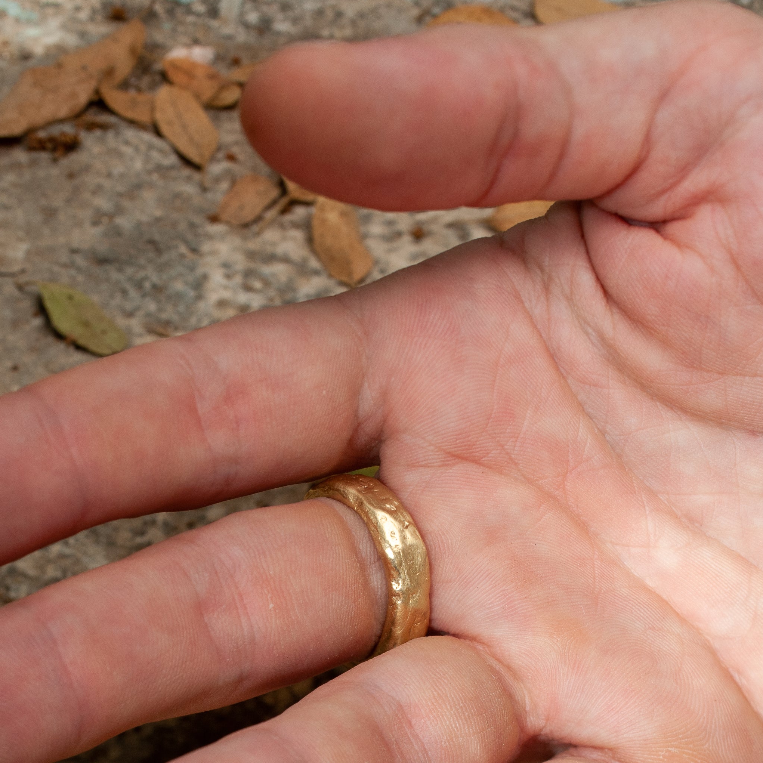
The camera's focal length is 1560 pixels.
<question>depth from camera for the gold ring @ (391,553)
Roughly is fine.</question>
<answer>19cm</answer>
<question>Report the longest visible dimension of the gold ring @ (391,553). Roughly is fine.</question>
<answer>2cm</answer>
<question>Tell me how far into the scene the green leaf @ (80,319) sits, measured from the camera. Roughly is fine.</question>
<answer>24cm</answer>
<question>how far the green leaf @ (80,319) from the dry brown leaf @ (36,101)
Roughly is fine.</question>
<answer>5cm</answer>
